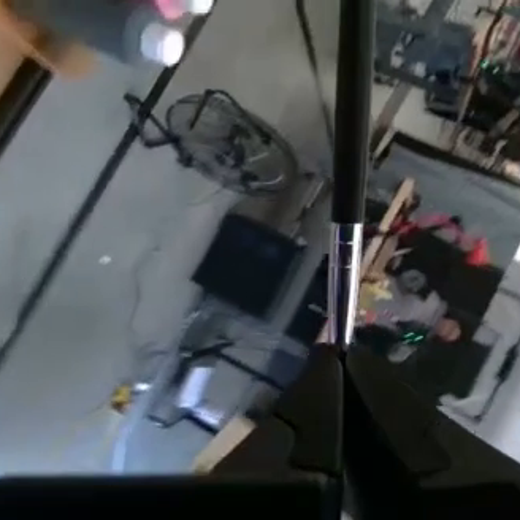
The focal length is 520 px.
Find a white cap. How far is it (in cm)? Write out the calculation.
Location: (160, 37)
Edges: (142, 37), (182, 51)
Apparent span = sqrt((182 - 142)^2 + (51 - 37)^2) = 42 px
Physical span ≈ 3.2 cm
Distance = focal length * physical span / apparent span = 520 * 3.2 / 42 = 39.6 cm
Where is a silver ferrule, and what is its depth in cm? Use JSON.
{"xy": [347, 232], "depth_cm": 9.9}
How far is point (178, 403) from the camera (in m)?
3.241
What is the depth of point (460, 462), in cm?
6.1
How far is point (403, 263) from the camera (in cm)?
328.9
